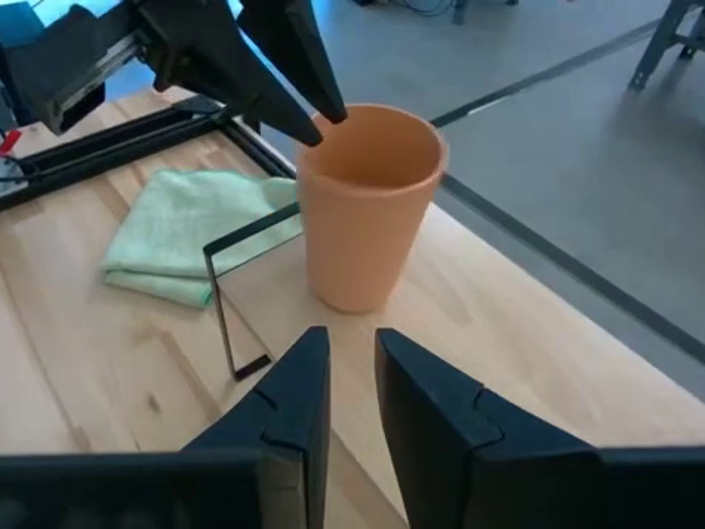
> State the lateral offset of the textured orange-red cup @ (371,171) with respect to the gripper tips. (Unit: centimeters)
From here, 2 centimeters right.
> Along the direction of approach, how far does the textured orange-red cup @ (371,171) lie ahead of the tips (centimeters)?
Estimated 21 centimeters.
